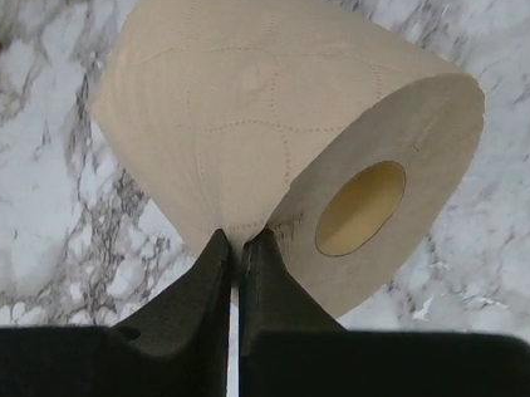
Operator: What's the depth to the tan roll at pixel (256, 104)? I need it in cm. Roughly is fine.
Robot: ~14 cm.
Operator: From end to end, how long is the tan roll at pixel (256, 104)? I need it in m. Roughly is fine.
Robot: ~0.14 m.
